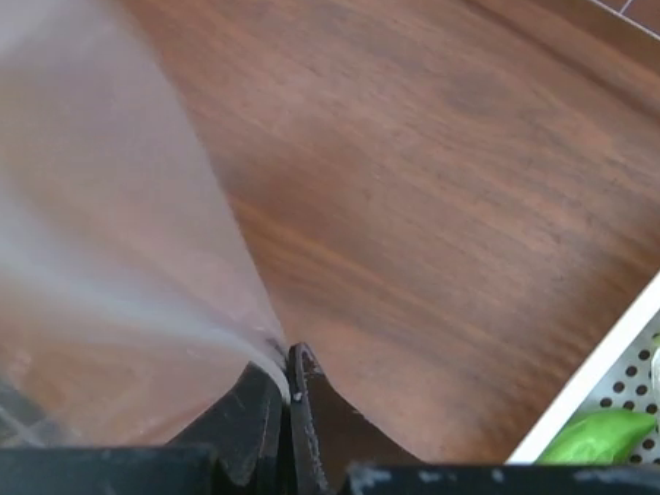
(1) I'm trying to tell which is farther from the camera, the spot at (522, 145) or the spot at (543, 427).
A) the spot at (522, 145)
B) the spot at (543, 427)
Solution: A
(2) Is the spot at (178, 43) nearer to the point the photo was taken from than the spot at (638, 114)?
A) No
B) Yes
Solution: A
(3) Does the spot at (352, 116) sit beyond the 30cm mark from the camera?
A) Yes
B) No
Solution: A
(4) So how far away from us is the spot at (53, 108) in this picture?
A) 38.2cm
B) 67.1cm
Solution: A
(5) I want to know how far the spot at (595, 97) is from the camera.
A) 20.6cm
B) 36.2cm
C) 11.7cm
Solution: B
